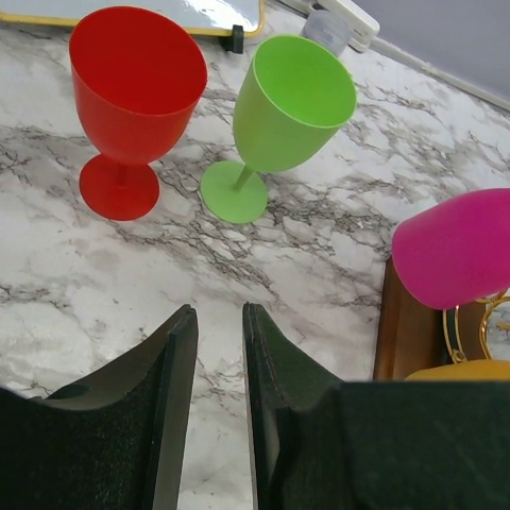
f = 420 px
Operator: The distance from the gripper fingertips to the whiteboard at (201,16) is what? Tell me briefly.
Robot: From the fingertips, the distance to the whiteboard at (201,16) comes to 17.2 in.
